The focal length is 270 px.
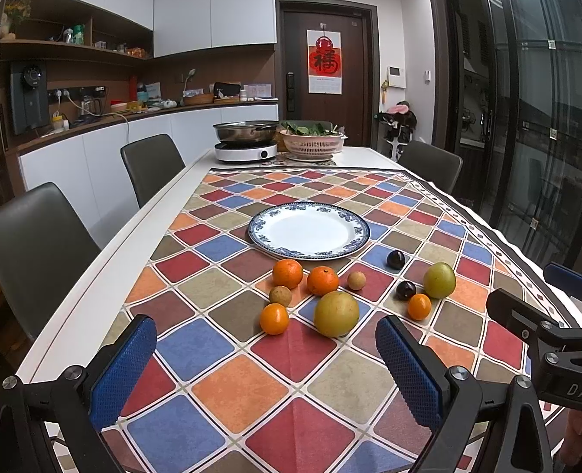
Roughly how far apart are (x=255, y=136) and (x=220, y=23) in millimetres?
1498

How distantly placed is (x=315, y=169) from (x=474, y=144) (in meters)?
1.948

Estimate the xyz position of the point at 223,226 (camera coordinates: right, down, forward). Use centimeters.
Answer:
(-13.1, -2.0, 50.9)

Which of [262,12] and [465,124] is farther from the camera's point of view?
[465,124]

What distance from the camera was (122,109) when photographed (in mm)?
1431

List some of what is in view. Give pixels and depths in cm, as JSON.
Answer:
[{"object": "long white dining table", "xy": [104, 292], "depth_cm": 31.7}]

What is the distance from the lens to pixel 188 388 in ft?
0.687

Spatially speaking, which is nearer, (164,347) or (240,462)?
(240,462)

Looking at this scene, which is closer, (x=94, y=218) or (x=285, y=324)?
(x=285, y=324)

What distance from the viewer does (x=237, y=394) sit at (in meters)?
0.211

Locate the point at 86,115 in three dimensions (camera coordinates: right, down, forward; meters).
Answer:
(-1.229, -0.762, 1.144)

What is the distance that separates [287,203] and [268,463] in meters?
0.488

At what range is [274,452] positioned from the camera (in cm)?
16.2

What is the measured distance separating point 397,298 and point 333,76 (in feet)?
8.329

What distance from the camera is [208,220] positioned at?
21.07 inches

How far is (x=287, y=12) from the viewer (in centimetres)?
190.8

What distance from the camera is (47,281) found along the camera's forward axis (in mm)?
511

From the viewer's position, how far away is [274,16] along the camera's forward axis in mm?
1560
